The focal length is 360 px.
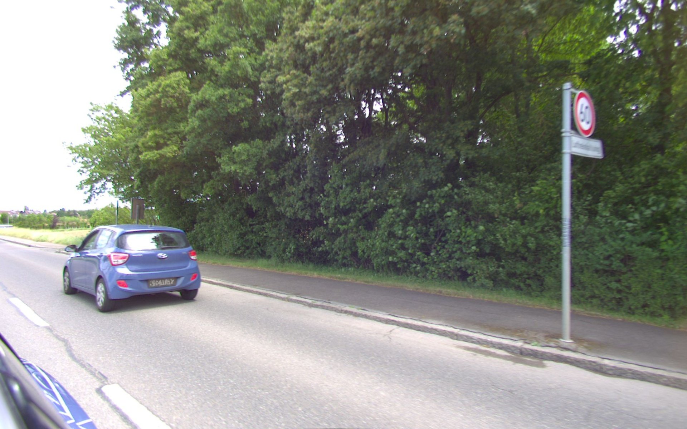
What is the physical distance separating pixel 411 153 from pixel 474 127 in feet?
8.45

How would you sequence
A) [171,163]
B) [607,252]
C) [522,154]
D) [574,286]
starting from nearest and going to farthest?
[607,252] → [574,286] → [522,154] → [171,163]

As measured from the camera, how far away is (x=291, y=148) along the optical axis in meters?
12.2

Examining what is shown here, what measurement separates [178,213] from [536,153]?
69.8ft

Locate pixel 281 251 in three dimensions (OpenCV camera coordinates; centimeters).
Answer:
(-222, 145, 1388)

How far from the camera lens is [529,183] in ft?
27.2

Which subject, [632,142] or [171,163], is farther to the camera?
[171,163]

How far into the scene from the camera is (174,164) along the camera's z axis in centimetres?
1441

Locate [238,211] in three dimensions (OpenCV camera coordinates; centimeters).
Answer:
(-426, -8, 1526)

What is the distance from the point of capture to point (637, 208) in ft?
20.9

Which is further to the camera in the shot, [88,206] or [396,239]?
[88,206]

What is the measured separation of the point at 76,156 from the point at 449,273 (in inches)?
875

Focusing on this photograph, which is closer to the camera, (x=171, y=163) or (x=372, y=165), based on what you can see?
(x=372, y=165)

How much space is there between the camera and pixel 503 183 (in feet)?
26.1

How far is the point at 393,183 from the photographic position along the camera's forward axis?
32.6 feet

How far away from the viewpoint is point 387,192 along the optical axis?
31.8 feet

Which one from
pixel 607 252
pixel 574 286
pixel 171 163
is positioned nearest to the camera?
pixel 607 252

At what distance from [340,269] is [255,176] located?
4139mm

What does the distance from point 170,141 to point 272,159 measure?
4.55 metres

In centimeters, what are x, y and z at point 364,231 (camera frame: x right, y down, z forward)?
(76, 52, 1044)

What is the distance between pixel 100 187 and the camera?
69.1ft

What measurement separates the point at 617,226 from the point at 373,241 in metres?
5.46

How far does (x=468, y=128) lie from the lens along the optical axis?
24.8 ft
